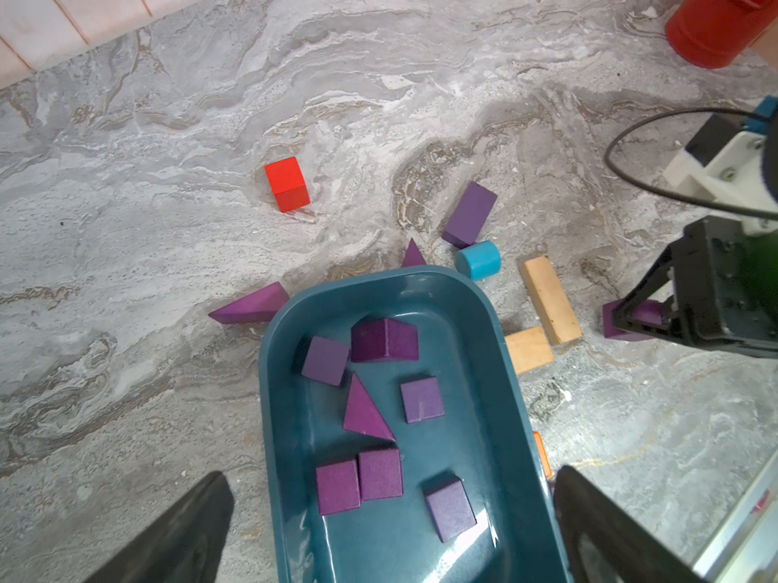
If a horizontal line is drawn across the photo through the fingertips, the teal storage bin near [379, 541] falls below it.
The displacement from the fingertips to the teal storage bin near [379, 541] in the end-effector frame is 10 millimetres to the left, 170 millimetres down and 77 millimetres forward.
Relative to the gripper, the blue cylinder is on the right.
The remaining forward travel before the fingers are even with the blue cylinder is 199 millimetres.
